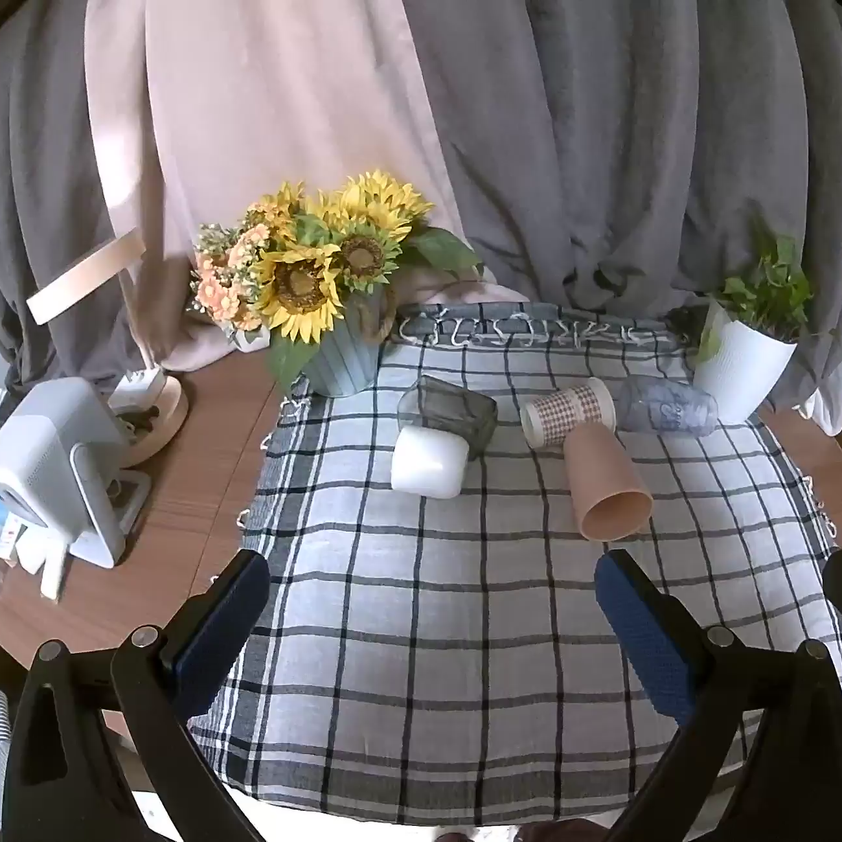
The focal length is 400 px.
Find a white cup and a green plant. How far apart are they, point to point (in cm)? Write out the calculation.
White cup: at (431, 460), depth ≈ 36.1 cm
Green plant: at (744, 299), depth ≈ 33.7 cm
Offset in the image plane ≈ 40.9 cm
Depth offset = 36.1 - 33.7 = 2.4 cm
Total distance = sqrt(offset in the image plane^2 + depth offset^2) = sqrt(40.9^2 + 2.4^2) = 41.0 cm
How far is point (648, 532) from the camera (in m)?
0.35
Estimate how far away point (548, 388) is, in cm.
50.8
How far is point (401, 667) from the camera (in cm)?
28.3
